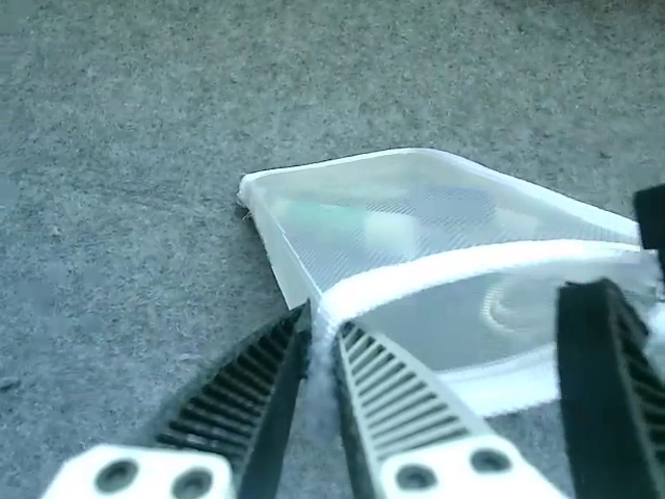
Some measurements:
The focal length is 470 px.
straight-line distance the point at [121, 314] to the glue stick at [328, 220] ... 14 cm
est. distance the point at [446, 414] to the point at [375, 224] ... 21 cm
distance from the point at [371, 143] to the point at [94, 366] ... 22 cm
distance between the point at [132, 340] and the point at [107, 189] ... 10 cm
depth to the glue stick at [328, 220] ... 30 cm
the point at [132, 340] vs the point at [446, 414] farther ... the point at [132, 340]
